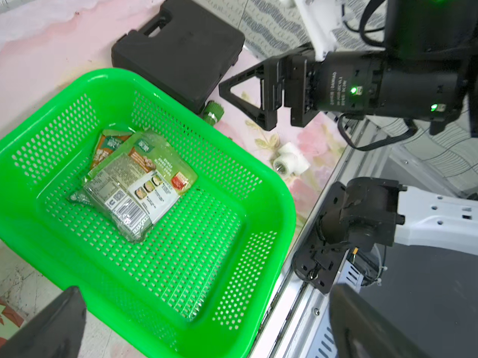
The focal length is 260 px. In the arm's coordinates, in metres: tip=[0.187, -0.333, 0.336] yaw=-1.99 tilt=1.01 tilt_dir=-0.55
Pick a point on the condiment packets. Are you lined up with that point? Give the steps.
Condiment packets: pixel (131, 189)
Going straight down, the gripper lands at: (161, 310)
Error right in the image ~ -0.060 m
Error up in the image ~ 0.150 m
Image right, in the arm's axes = (cos(yaw), sin(yaw)) = (cos(-1.99), sin(-1.99)) = (-0.407, -0.913)
Image up, in the arm's axes = (-sin(yaw), cos(yaw)) = (0.913, -0.407)
Move = error right * image right + error up * image up = -0.060 * (-0.407, -0.913) + 0.150 * (0.913, -0.407) = (0.161, -0.006) m
Target = tip + move = (0.187, -0.333) + (0.161, -0.006) = (0.348, -0.339) m
Distance to move = sqrt(0.161**2 + (-0.006)**2) = 0.161 m
Lined up (within 0.02 m)? 0.161 >= 0.02, so no
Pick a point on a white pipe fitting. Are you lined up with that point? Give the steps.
White pipe fitting: pixel (289, 161)
Going straight down, the gripper lands at: (161, 310)
Error right in the image ~ 0.218 m
Error up in the image ~ 0.228 m
Image right, in the arm's axes = (cos(yaw), sin(yaw)) = (cos(-1.99), sin(-1.99)) = (-0.407, -0.913)
Image up, in the arm's axes = (-sin(yaw), cos(yaw)) = (0.913, -0.407)
Move = error right * image right + error up * image up = 0.218 * (-0.407, -0.913) + 0.228 * (0.913, -0.407) = (0.119, -0.292) m
Target = tip + move = (0.187, -0.333) + (0.119, -0.292) = (0.306, -0.625) m
Distance to move = sqrt(0.119**2 + (-0.292)**2) = 0.315 m
Lined up (within 0.02 m)? 0.315 >= 0.02, so no
